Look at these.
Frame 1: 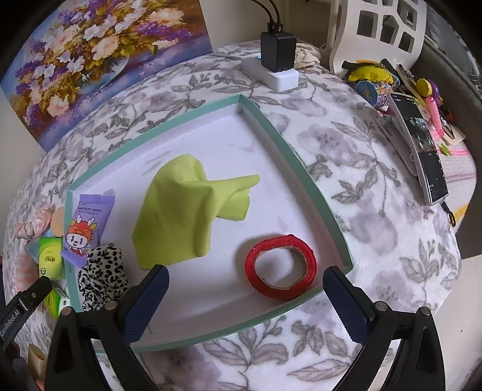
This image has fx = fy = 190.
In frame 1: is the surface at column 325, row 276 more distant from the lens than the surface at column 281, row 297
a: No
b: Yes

a

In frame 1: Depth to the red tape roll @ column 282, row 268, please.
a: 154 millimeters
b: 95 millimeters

a

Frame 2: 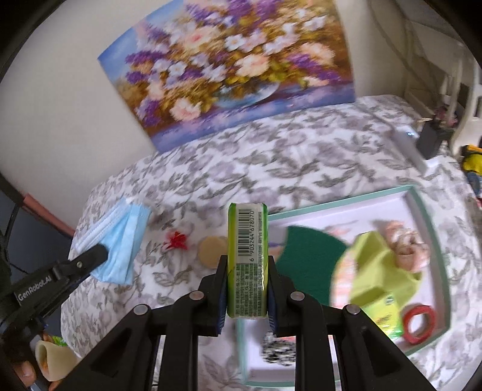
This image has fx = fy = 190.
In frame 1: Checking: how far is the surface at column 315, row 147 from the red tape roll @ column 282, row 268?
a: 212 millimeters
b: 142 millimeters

b

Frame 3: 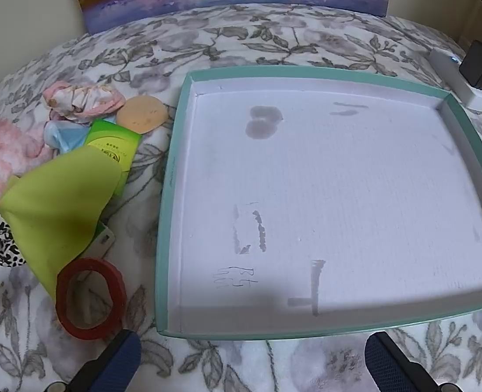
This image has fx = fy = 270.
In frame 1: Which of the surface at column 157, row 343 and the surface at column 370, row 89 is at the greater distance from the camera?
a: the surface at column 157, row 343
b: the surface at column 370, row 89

b

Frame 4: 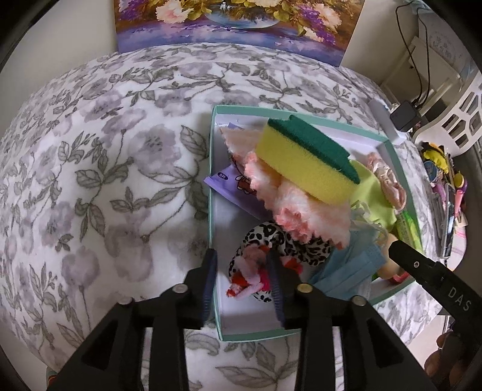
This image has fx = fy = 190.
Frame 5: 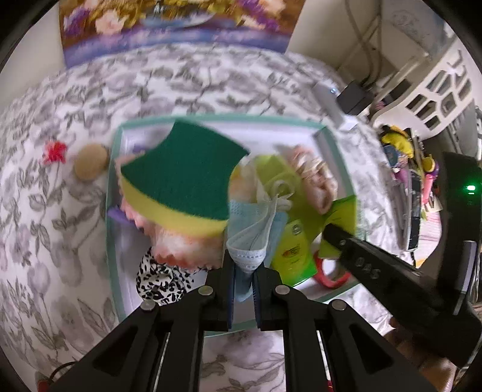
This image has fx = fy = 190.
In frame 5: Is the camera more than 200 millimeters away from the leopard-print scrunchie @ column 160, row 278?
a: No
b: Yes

a

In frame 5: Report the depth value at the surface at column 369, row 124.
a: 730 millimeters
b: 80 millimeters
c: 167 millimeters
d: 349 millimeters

d

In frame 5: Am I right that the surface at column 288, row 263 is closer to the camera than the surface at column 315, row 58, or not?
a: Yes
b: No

a

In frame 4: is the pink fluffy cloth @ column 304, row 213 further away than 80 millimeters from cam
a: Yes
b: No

a

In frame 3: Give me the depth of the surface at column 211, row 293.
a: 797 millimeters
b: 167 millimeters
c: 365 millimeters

b

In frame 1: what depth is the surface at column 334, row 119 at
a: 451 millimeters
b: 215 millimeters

b

